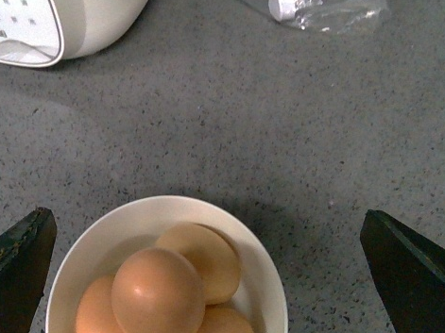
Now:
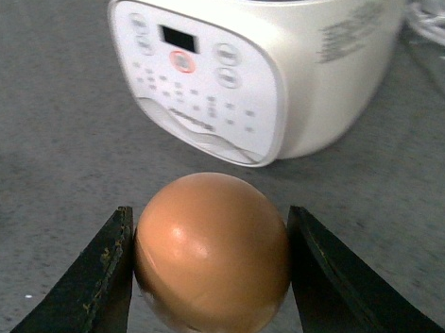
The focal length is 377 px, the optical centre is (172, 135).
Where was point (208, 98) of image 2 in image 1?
out of view
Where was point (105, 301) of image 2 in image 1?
on the gripper
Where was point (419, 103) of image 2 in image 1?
out of view
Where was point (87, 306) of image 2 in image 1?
on the gripper
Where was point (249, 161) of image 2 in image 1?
[49, 58]
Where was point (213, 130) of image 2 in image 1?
[6, 35]
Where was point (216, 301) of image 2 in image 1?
moved
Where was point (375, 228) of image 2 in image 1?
[169, 93]
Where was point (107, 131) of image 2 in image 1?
out of view
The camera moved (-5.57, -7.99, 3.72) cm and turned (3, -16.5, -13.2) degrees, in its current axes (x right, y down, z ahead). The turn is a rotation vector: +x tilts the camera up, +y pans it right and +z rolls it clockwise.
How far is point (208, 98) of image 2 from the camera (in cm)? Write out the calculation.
Same point in image 1: out of view, so can't triangulate
Depth by eye: about 27.1 cm
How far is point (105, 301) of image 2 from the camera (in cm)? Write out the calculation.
Same point in image 1: it moves with the camera, so can't triangulate
Depth by eye: about 7.0 cm
